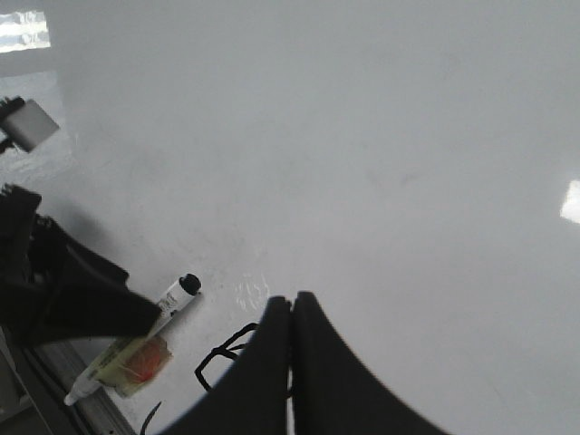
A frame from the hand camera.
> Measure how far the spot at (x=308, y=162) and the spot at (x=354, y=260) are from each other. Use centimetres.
8.2 centimetres
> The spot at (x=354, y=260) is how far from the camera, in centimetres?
27.6 centimetres
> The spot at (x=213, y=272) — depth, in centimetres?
32.0 centimetres
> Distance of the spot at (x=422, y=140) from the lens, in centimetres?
28.5 centimetres
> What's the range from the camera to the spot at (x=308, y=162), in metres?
0.318 metres
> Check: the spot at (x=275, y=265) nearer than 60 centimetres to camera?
yes
